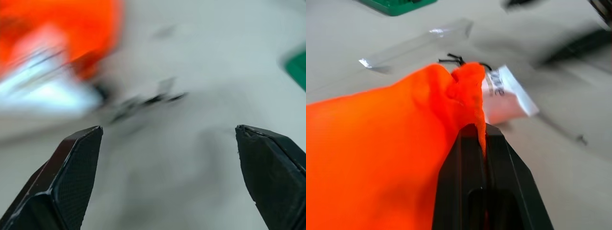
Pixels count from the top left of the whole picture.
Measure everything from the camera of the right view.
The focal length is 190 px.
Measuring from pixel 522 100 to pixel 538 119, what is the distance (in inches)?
1.42

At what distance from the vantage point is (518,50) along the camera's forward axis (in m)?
0.22

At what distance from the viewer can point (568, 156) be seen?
0.13m

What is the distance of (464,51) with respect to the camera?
0.757 ft

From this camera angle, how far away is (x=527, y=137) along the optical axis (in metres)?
0.14

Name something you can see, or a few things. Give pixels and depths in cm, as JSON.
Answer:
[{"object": "white tube", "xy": [507, 98], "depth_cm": 12.7}]

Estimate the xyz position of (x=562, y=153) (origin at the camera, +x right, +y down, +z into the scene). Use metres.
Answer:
(0.073, 0.026, 0.131)

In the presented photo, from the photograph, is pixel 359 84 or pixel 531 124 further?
pixel 359 84

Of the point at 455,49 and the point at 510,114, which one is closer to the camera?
the point at 510,114

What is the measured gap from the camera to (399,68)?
21.4cm

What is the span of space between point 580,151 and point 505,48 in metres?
0.15

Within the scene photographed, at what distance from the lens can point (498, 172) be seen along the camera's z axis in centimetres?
6.2

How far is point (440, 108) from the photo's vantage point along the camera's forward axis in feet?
0.43

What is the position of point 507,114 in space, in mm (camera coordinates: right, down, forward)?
(34, -1, 132)

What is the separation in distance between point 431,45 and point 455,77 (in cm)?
13.0

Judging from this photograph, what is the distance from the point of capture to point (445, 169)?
6.4cm

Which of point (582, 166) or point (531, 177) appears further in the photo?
point (582, 166)

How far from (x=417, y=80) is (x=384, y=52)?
0.390 feet
